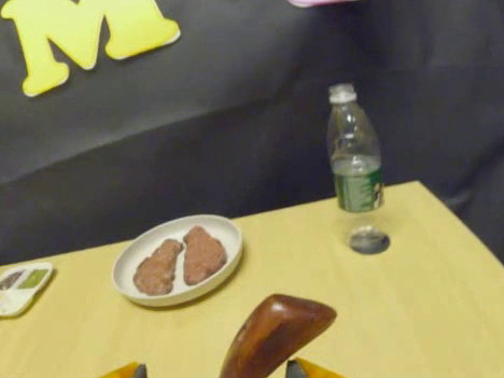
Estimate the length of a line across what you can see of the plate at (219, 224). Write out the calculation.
Physical span ≈ 20.2 cm
Edges: (113, 284), (242, 238)
Apparent span = √((242 − 113)² + (284 − 238)²) = 137 px
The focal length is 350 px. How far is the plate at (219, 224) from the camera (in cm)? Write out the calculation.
Distance = focal length × physical span / apparent span = 350 × 20.2 / 137 = 51.6 cm
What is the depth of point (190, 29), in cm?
52.2
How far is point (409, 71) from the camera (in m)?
0.504
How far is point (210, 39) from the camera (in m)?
0.526
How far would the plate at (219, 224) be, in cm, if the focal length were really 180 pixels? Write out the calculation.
Distance = focal length × physical span / apparent span = 180 × 20.2 / 137 = 26.5 cm
